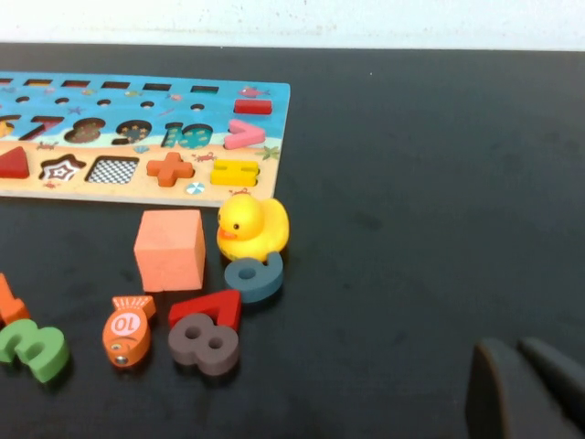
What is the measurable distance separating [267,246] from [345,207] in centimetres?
7.6

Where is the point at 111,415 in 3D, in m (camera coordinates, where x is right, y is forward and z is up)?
(-0.088, 0.283, -0.097)

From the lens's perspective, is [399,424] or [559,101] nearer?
[399,424]

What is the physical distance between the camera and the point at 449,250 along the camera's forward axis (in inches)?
14.36

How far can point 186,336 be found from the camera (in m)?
0.31

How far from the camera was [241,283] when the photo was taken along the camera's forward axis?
334mm

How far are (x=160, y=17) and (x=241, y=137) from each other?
20.4 centimetres

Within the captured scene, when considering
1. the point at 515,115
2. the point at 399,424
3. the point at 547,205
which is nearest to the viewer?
the point at 399,424

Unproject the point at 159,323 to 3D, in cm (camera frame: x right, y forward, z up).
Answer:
(-7.4, 32.5, -5.7)

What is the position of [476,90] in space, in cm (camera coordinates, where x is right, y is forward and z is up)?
(17.6, 51.0, 12.5)

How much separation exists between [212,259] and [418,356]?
0.14m

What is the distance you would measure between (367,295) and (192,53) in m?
0.35

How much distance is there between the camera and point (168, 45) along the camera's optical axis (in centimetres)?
57.7

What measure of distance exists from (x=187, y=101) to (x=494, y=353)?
0.43 metres

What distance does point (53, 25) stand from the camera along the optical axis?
1.878 feet

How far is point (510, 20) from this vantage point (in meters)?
0.55

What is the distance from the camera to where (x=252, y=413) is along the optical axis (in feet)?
0.93

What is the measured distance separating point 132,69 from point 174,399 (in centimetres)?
36.2

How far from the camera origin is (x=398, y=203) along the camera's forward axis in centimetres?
39.9

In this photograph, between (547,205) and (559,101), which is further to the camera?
(559,101)

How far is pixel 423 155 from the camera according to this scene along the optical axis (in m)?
0.44

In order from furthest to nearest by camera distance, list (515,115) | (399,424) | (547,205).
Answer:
(515,115)
(547,205)
(399,424)

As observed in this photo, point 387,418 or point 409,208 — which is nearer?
point 387,418
